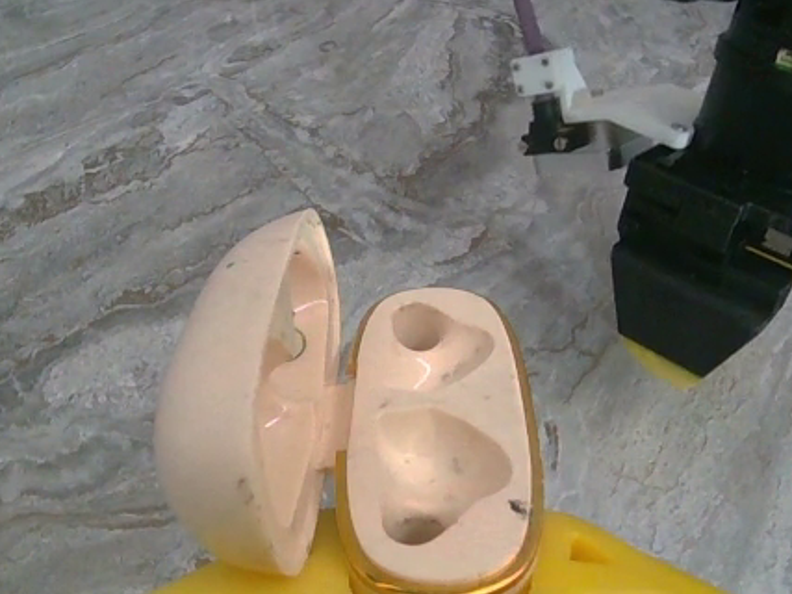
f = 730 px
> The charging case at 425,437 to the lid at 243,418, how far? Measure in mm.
22 millimetres
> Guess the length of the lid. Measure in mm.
39 millimetres
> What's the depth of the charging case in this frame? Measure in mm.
81 millimetres
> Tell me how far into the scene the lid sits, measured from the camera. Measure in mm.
66 millimetres
